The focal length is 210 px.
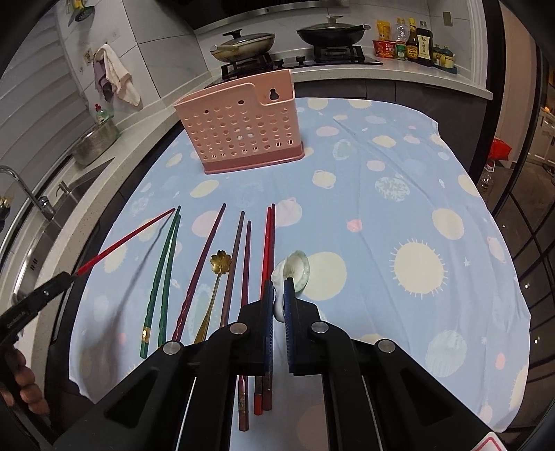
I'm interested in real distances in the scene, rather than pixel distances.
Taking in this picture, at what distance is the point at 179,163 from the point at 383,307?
457 mm

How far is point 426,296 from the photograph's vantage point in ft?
0.556

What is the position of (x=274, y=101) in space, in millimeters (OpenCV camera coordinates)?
(-7, -219, 311)

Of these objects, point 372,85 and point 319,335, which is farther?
point 372,85

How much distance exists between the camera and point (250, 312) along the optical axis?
0.088 m

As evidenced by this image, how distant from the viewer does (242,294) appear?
213 millimetres

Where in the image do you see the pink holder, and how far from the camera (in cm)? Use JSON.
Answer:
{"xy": [239, 132], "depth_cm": 30.0}

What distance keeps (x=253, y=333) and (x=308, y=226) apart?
188 millimetres

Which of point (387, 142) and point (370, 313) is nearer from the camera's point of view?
point (370, 313)

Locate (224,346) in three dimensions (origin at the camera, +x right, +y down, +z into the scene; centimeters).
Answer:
(-1.8, 3.8, 6.3)

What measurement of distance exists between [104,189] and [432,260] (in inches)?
24.09

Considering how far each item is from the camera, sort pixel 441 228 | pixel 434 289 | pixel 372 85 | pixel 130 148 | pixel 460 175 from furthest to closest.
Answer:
pixel 372 85, pixel 130 148, pixel 460 175, pixel 441 228, pixel 434 289

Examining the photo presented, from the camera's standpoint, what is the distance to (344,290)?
19.6 cm

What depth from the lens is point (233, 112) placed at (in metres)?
0.276

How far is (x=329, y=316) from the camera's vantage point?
0.184 m

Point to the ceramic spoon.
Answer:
(293, 269)

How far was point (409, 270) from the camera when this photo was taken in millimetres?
191

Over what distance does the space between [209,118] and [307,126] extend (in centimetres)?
21.8

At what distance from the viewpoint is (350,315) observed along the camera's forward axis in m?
0.180
